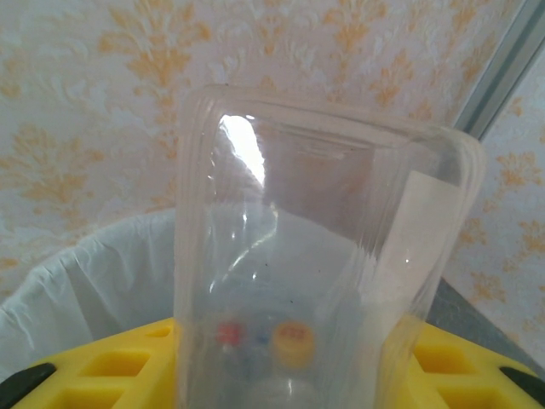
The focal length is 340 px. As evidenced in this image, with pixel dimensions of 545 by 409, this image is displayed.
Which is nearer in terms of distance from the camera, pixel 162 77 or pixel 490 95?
pixel 162 77

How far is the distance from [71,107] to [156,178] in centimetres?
7.2

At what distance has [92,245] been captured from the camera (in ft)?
0.74

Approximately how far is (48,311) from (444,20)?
0.38 m

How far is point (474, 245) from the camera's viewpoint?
0.52 metres

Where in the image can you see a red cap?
(228, 332)

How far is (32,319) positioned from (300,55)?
24.1 centimetres

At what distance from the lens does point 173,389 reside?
0.216ft

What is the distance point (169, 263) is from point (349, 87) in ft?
0.69

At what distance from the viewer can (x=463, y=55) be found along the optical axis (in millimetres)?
349

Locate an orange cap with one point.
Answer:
(292, 341)

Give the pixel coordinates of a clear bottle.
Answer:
(324, 247)

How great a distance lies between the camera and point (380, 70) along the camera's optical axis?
0.947 feet

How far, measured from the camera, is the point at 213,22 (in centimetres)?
18.0

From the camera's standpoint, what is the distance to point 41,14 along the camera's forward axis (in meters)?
0.14

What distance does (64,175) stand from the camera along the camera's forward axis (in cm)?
19.2

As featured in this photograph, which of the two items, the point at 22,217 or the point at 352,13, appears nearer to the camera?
the point at 22,217

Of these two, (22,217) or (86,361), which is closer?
(86,361)

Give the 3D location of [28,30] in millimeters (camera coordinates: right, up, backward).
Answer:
(-102, 74, -141)

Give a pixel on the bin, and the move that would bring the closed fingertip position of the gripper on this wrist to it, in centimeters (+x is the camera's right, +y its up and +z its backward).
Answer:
(94,273), offset (-12.3, -1.2, -13.8)

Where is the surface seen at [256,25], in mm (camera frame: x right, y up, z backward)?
(-7, 107, -198)
